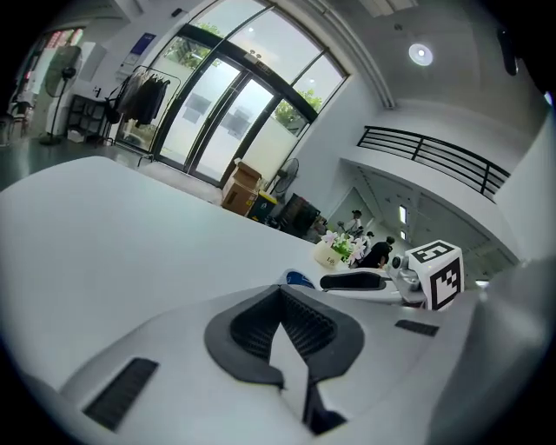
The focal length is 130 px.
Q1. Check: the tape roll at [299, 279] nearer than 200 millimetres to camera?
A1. no

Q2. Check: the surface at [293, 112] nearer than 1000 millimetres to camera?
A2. no

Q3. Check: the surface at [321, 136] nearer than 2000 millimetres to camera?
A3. no

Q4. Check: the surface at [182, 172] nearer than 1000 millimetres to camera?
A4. no

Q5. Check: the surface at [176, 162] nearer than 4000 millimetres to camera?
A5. yes

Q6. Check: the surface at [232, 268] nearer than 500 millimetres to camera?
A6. yes

